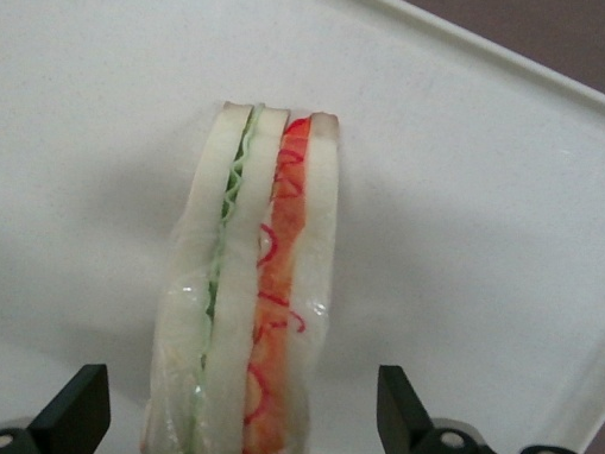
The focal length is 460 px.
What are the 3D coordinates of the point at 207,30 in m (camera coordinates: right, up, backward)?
(-0.036, 0.075, -0.173)

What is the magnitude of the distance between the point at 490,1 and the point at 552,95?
0.046 metres

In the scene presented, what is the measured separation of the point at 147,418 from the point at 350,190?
0.117m

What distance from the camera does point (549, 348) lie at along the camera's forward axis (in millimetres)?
224

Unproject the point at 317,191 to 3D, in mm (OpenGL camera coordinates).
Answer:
(5, 11, -149)

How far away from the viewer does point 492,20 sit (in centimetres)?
18.2

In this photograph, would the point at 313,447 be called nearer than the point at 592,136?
No

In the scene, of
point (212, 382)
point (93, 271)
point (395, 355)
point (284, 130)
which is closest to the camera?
point (212, 382)

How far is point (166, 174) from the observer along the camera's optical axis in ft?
0.612

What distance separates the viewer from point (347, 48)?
180 millimetres

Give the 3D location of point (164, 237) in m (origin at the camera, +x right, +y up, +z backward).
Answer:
(-0.059, -0.004, -0.193)

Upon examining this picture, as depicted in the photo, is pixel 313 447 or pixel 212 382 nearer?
pixel 212 382

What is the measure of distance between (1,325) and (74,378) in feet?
0.304

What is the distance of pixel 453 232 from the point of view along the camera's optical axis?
20.4cm

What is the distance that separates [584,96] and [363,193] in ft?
0.319

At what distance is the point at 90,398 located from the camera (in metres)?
0.133

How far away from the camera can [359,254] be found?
0.665 feet

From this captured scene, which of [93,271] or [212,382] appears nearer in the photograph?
[212,382]

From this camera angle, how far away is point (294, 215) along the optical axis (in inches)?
5.57

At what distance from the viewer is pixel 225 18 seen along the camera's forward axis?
0.173 meters

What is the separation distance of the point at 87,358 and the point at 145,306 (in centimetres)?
3.8

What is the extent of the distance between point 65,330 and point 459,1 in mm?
214

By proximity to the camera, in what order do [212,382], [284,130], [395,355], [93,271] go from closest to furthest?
[212,382], [284,130], [93,271], [395,355]
